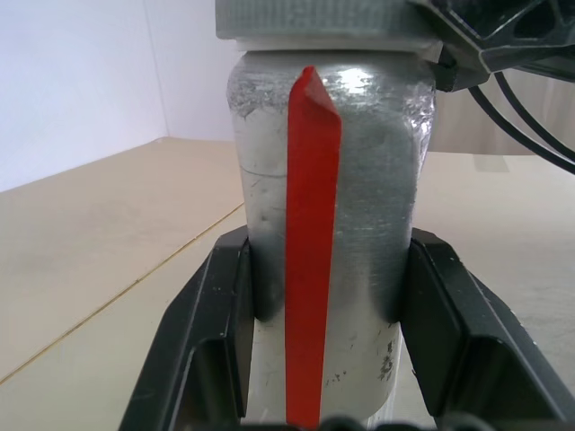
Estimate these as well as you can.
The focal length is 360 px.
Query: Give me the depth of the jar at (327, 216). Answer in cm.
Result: about 6.7 centimetres
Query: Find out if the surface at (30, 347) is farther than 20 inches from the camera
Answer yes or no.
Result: no
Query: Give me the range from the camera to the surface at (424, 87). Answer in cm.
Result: about 6.6 centimetres
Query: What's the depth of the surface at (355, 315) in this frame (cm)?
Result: about 8.0 centimetres
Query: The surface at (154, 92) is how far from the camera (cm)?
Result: about 80.5 centimetres
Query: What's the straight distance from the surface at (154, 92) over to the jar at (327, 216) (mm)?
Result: about 852 millimetres
